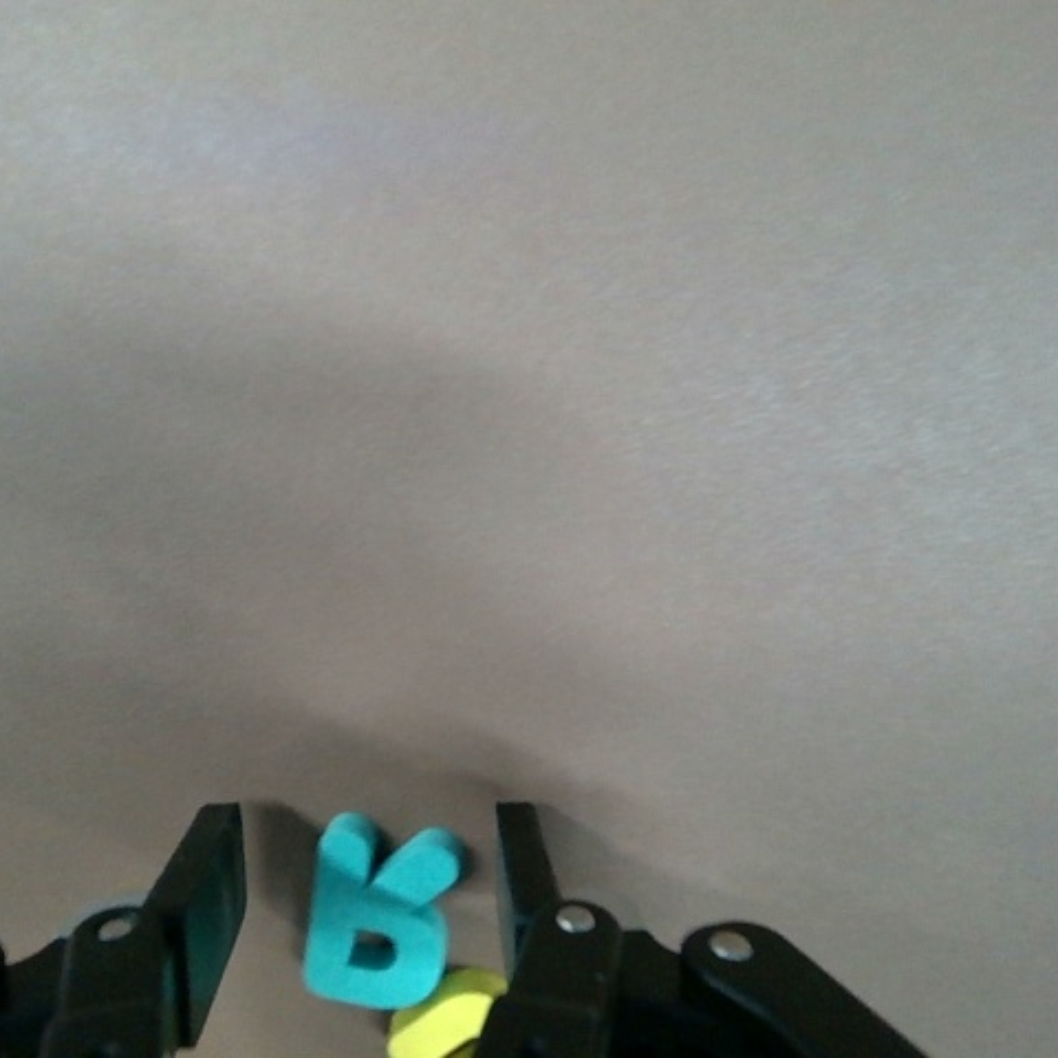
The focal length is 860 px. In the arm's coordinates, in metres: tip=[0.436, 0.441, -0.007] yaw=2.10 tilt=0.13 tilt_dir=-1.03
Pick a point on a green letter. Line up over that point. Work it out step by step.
Green letter: pixel (373, 922)
Where the gripper would land: (367, 843)
Offset right in the picture ≈ 0.003 m
Offset up in the picture ≈ -0.010 m
Picture right, in the arm's axes = (cos(yaw), sin(yaw)) = (cos(2.10), sin(2.10)) = (-0.505, 0.863)
Picture up, in the arm's axes = (-sin(yaw), cos(yaw)) = (-0.863, -0.505)
Move = offset right * picture right + offset up * picture up = 0.003 * (-0.505, 0.863) + (-0.010) * (-0.863, -0.505) = (0.007, 0.008) m
Target = tip + move = (0.436, 0.441) + (0.007, 0.008) = (0.443, 0.449) m
Length of the move = sqrt(0.007^2 + 0.008^2) = 0.011 m
Lined up before the move (within 0.02 m)? 0.011 < 0.02, so yes
